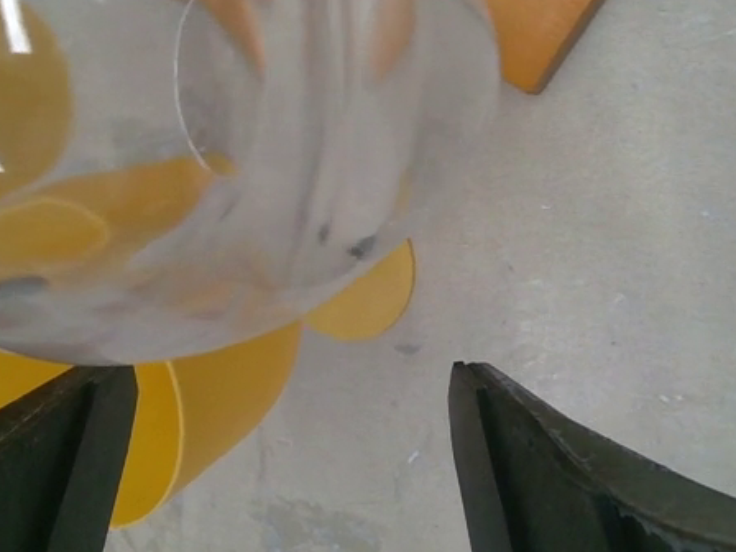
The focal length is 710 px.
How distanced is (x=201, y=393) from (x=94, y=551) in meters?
0.06

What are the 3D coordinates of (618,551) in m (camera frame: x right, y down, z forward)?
(0.023, 0.026, 0.068)

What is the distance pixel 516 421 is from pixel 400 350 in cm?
22.6

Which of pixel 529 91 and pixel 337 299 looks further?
pixel 337 299

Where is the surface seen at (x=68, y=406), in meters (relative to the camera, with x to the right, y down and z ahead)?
(-0.047, 0.020, 0.108)

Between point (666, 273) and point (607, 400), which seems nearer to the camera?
point (666, 273)

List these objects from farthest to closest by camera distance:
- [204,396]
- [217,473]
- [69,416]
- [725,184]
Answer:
[217,473] > [725,184] > [204,396] > [69,416]

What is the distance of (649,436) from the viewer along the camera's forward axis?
0.29 metres

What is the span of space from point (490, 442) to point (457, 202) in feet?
0.64

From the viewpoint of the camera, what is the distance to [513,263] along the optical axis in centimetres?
29.8

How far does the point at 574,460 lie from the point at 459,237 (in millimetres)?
218

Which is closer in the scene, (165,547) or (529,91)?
(529,91)

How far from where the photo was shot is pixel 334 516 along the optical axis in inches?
14.50

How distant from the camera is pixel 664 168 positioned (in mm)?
264

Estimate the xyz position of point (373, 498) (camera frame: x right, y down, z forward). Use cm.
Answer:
(0.3, 11.1, 35.5)

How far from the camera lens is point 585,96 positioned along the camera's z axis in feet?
0.89

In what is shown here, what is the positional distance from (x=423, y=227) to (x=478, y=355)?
0.200 ft

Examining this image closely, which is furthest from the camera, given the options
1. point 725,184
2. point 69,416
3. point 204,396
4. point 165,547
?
point 165,547

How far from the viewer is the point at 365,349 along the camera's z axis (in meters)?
0.34

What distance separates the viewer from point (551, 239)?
0.29 meters

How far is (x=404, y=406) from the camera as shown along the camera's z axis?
335mm

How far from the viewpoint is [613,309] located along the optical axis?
0.28 metres

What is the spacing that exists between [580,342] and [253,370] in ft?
0.48
